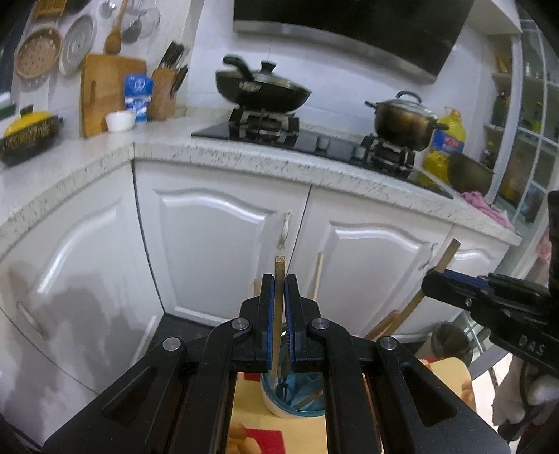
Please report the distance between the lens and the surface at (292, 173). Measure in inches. 17.1 in.
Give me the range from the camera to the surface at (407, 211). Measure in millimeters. 483 mm.
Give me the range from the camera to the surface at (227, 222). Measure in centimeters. 53.5 cm.
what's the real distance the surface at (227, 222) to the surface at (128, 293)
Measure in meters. 0.384 m.
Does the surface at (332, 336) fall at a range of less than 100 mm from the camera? Yes.
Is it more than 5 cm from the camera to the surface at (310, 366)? Yes.
